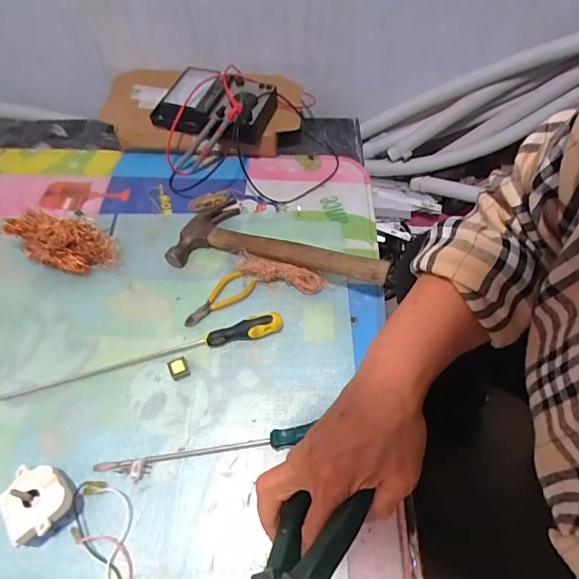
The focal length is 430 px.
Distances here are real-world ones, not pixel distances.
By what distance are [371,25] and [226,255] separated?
0.39m

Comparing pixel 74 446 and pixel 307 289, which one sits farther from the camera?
pixel 307 289

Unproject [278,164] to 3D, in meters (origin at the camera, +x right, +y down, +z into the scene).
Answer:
(-0.018, -0.205, 0.708)

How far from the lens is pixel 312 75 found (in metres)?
0.82

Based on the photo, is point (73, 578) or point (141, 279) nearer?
point (73, 578)

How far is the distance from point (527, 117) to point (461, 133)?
0.11 metres

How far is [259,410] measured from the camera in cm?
50.0

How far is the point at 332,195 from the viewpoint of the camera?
673 millimetres

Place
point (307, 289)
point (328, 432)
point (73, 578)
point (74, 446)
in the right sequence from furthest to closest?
point (307, 289) > point (74, 446) > point (73, 578) > point (328, 432)

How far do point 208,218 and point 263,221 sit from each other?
82mm

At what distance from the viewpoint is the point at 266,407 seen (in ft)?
1.65

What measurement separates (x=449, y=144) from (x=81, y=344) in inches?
29.40

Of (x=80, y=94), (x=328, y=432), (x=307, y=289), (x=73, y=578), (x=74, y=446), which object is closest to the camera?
(x=328, y=432)

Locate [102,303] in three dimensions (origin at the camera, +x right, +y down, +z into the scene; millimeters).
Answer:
(-250, 18, 578)

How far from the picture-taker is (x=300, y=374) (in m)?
0.52

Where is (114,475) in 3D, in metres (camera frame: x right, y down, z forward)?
(-0.189, 0.201, 0.467)

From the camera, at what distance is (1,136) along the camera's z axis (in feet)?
2.46

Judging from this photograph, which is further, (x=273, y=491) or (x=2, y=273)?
(x=2, y=273)

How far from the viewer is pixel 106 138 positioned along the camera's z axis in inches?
29.07

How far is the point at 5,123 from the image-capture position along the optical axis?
2.485 feet

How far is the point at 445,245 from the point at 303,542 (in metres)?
0.24

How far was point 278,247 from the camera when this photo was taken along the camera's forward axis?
0.57 metres

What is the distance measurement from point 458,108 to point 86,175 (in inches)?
26.02
